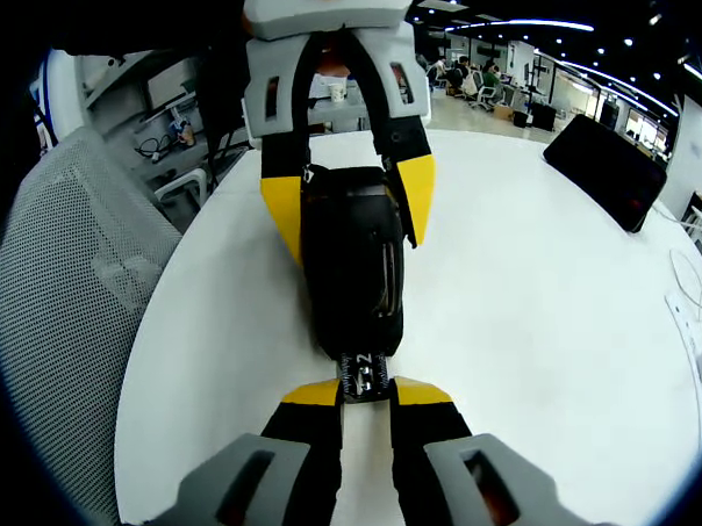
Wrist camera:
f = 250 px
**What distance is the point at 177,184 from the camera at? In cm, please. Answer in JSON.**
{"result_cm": 91.9}

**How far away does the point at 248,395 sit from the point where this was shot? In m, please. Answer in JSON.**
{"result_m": 0.120}

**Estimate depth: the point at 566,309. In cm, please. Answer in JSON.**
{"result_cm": 13.1}

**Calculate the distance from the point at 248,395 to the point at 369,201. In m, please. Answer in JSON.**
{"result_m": 0.124}

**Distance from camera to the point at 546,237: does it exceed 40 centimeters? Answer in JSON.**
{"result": false}

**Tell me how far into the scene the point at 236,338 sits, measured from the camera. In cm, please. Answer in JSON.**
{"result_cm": 14.7}

